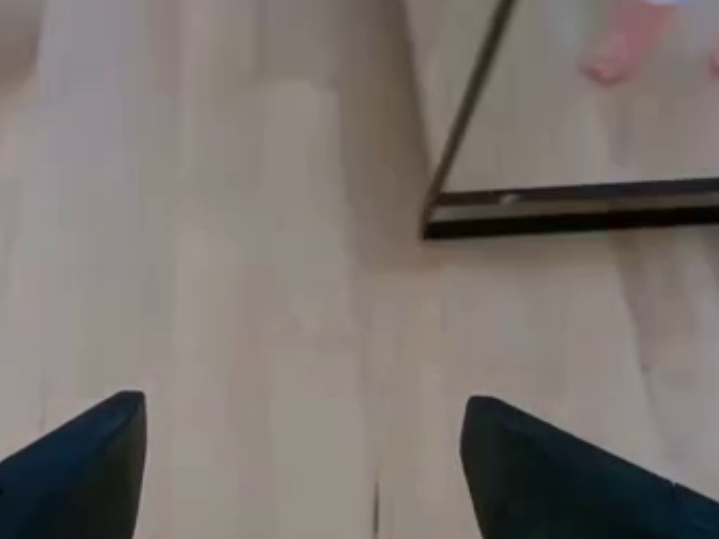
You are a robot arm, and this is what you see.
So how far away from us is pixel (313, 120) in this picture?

0.408 metres

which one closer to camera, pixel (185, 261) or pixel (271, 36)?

pixel (185, 261)

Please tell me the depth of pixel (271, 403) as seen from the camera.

0.334 metres

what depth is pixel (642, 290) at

0.382 metres

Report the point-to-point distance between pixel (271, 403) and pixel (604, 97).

0.230 metres

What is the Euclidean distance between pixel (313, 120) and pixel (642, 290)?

0.202 metres

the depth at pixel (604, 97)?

0.375 metres

